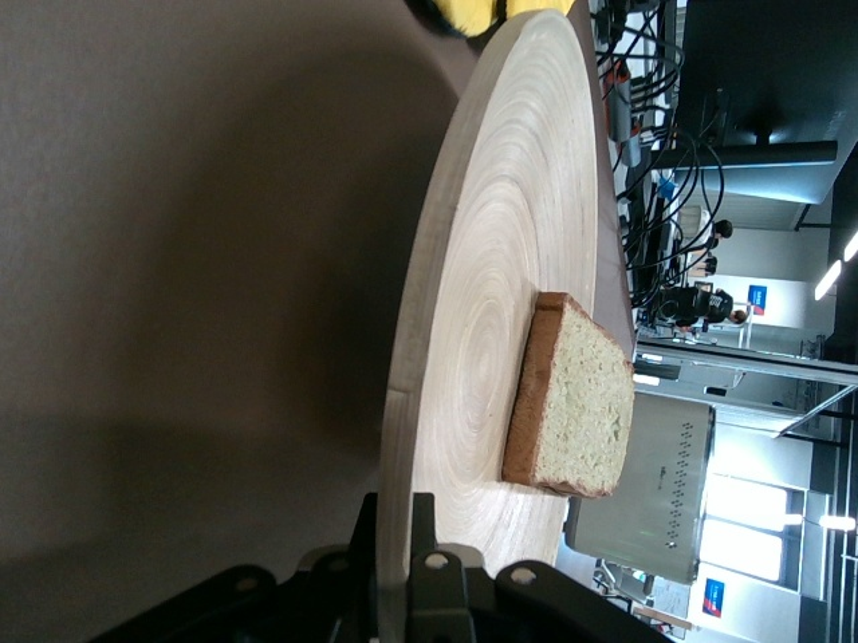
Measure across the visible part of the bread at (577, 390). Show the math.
Physical span: about 10.6 cm
Edge pixels: (555, 493), (592, 322)
Span in the image = sqrt((592 - 555)^2 + (493 - 322)^2) = 175 px
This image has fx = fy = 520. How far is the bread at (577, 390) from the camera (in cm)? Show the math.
Depth = focal length * physical span / span in the image = 520 * 10.6 / 175 = 31.5 cm
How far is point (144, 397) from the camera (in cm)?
13.7
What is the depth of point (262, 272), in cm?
16.7
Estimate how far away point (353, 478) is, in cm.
22.8
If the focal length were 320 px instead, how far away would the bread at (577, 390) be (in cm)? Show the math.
Depth = focal length * physical span / span in the image = 320 * 10.6 / 175 = 19.4 cm
